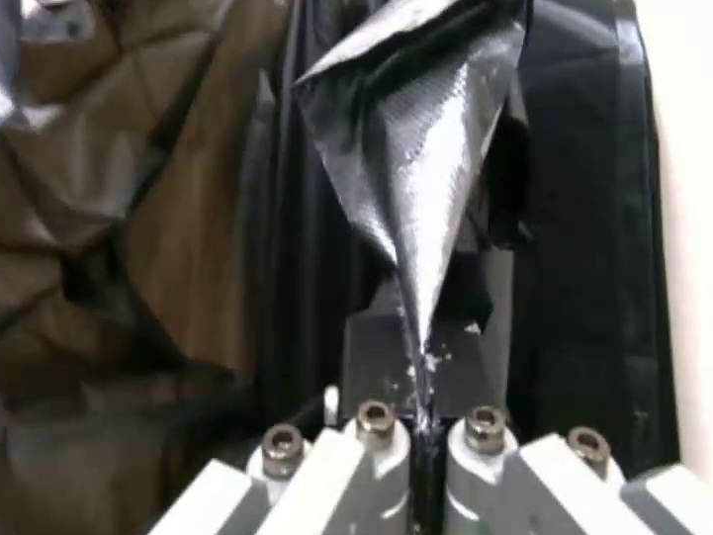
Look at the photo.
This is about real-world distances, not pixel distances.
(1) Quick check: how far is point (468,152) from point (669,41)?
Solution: The vector from point (468,152) to point (669,41) has a length of 6.6 inches.
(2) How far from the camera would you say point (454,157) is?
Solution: The camera sees point (454,157) at a depth of 4.6 inches.
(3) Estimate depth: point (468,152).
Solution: Point (468,152) appears at a camera distance of 4.7 inches.
